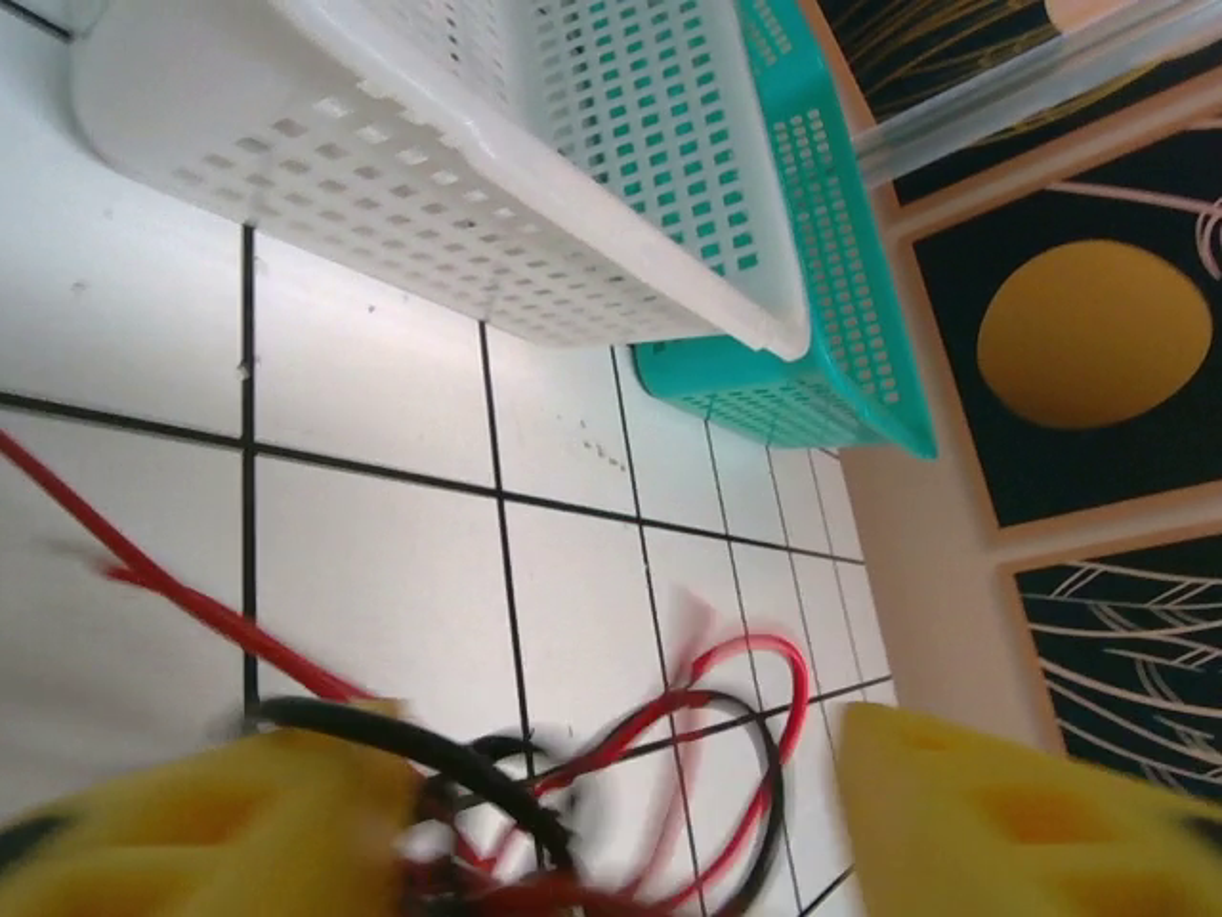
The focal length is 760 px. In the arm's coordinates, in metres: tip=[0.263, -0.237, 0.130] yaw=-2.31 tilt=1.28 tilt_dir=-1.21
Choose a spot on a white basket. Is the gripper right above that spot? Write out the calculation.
White basket: pixel (388, 134)
Where the gripper would land: (114, 808)
Offset right in the picture ≈ -0.027 m (measured parallel to the ground, though from here the point appears right of the landing spot)
Offset up in the picture ≈ 0.122 m
Picture right, in the arm's axes = (cos(yaw), sin(yaw)) = (cos(-2.31), sin(-2.31)) = (-0.674, -0.739)
Picture up, in the arm's axes = (-sin(yaw), cos(yaw)) = (0.739, -0.674)
Move = offset right × picture right + offset up × picture up = -0.027 × (-0.674, -0.739) + 0.122 × (0.739, -0.674) = (0.108, -0.062) m
Target = tip + move = (0.263, -0.237) + (0.108, -0.062) = (0.371, -0.299) m
Length of the move = √(0.108² + (-0.062)²) = 0.125 m
Lined up (within 0.02 m)? 0.125 ≥ 0.02, so no
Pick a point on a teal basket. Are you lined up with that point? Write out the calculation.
Teal basket: pixel (850, 392)
Where the gripper would land: (114, 808)
Offset right in the picture ≈ 0.205 m
Offset up in the picture ≈ 0.187 m
Picture right, in the arm's axes = (cos(yaw), sin(yaw)) = (cos(-2.31), sin(-2.31)) = (-0.674, -0.739)
Picture up, in the arm's axes = (-sin(yaw), cos(yaw)) = (0.739, -0.674)
Move = offset right × picture right + offset up × picture up = 0.205 × (-0.674, -0.739) + 0.187 × (0.739, -0.674) = (0.000, -0.278) m
Target = tip + move = (0.263, -0.237) + (0.000, -0.278) = (0.263, -0.515) m
Length of the move = √(0.000² + (-0.278)²) = 0.278 m
Lined up (within 0.02 m)? 0.278 ≥ 0.02, so no
